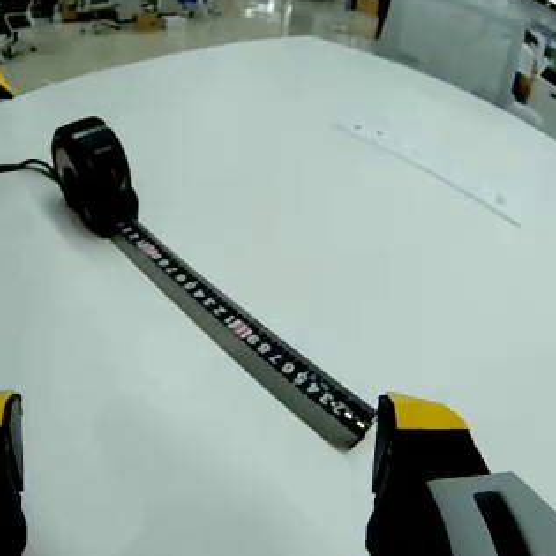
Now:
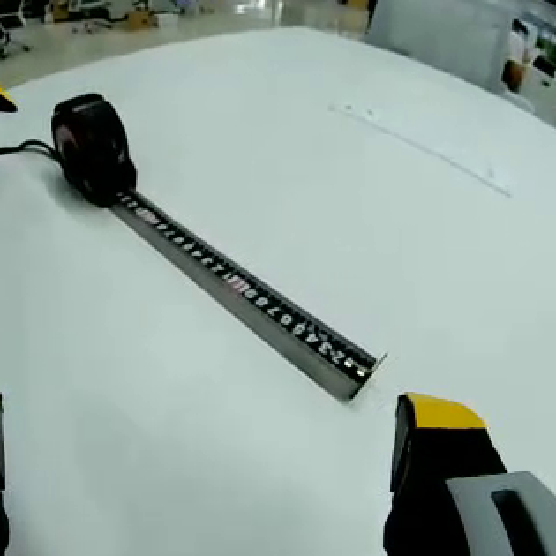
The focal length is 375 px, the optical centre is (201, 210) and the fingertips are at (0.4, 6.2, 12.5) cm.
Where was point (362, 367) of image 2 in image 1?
[362, 419]
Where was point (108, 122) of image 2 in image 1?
[108, 150]
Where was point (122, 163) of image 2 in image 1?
[124, 191]
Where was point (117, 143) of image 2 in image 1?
[117, 173]
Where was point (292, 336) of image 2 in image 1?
[293, 386]
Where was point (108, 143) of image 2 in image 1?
[108, 173]
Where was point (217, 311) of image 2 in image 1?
[218, 353]
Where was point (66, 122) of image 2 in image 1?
[65, 147]
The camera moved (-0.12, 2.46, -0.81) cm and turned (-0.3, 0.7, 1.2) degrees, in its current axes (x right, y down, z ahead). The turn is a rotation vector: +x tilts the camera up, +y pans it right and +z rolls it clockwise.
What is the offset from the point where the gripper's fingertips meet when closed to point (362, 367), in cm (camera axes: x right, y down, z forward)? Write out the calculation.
In image 1: (362, 419)
Lens distortion: too large to triangulate
Estimated depth ≈ 18.5 cm
Right of the camera ≈ 9.1 cm
Down from the camera ≈ 8.9 cm
Offset = (right, down, depth) - fingertips = (9.1, 8.9, 18.5) - (0.4, 6.2, 12.5) = (8.7, 2.7, 6.0) cm
If I closed now, would that point be between the fingertips? no
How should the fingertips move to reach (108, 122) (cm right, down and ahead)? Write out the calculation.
In image 1: (108, 150)
Lens distortion: small
Without the rotation = (108, 150) rotated by (0.3, -0.7, -1.2) degrees = (102, 150)
Shift in y = 150 - 122 = 28 px
Pixels from centre = 150 - 210 = -60 px
Depth = (focal length × move down - pixels from centre × move ahead) / shift = (375 × 2.46 - (-60) × (-0.81)) / 28 = (922.5 - 48.6) / 28 = 873.9 / 28 = 31.2 cm
Right of the camera ≈ -8.1 cm
Down from the camera ≈ -7.6 cm
Offset = (right, down, depth) - fingertips = (-8.1, -7.6, 31.2) - (0.4, 6.2, 12.5) = (-8.5, -13.8, 18.7) cm
If I closed now, would that point be between the fingertips? no
